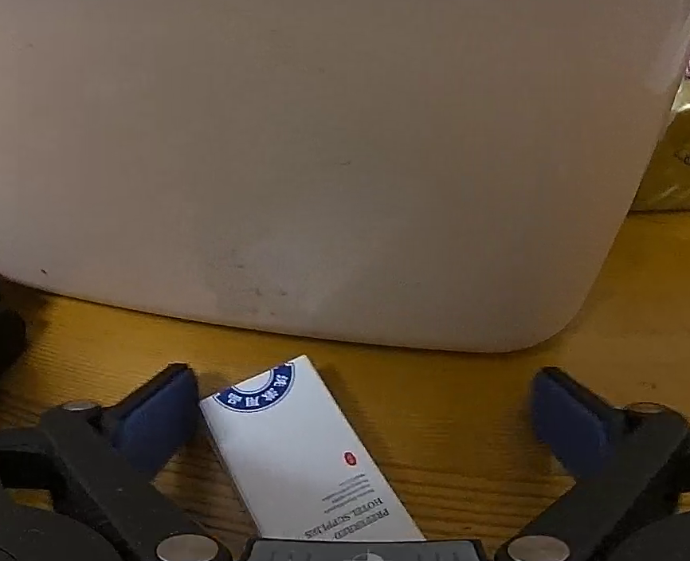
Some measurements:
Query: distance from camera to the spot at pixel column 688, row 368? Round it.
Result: 0.16 meters
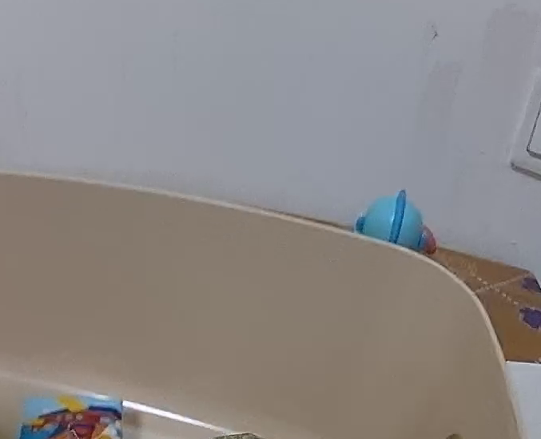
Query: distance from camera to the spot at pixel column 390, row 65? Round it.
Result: 0.45 meters
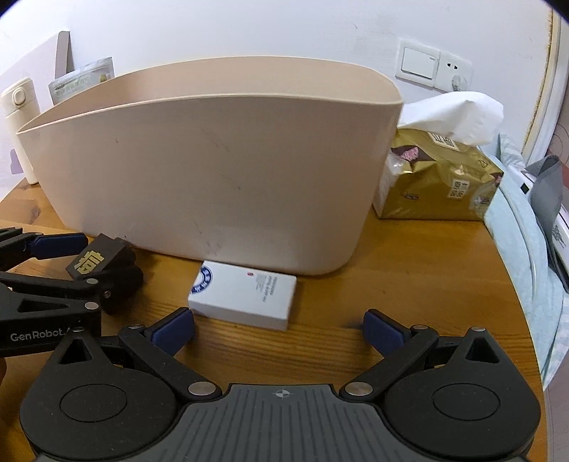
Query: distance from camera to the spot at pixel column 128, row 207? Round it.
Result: 0.14 meters
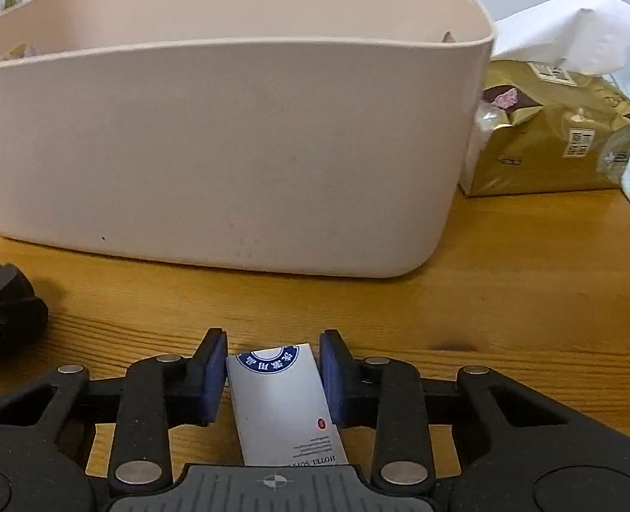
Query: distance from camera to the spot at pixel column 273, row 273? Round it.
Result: 0.21 meters
